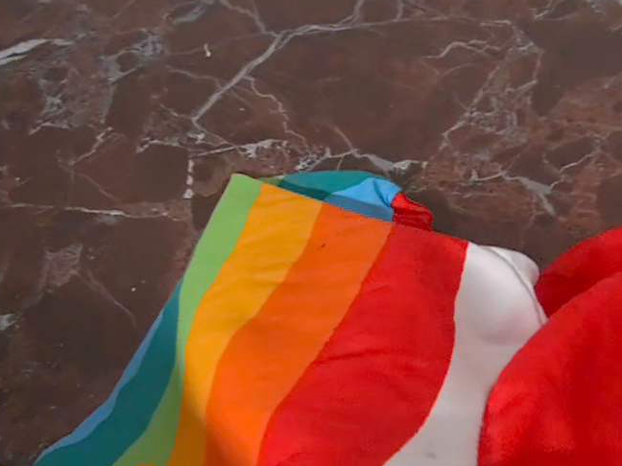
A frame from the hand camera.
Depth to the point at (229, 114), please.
Around 0.440 m.
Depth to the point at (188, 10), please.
Around 0.513 m.
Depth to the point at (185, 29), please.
Around 0.502 m.
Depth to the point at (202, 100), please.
Around 0.456 m.
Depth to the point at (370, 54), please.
Around 0.425 m.
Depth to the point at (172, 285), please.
Around 0.381 m.
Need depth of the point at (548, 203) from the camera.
Maybe 0.320 m.
